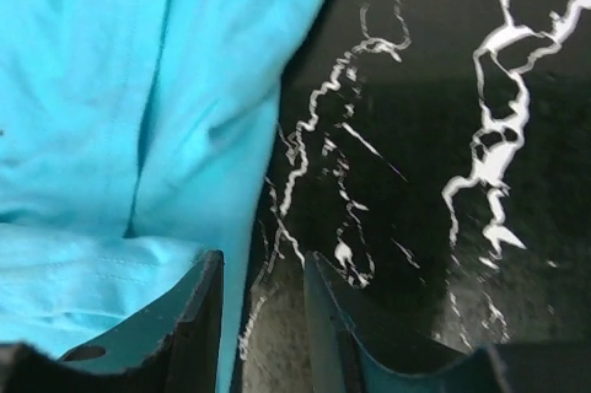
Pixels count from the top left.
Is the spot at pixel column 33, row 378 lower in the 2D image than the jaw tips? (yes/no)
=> Yes.
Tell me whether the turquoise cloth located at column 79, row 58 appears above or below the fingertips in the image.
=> The turquoise cloth located at column 79, row 58 appears above the fingertips in the image.
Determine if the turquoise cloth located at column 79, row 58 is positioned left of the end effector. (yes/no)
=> Yes.
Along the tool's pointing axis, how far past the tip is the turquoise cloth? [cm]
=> The approach depth from the fingertips to the turquoise cloth is about 10 cm.
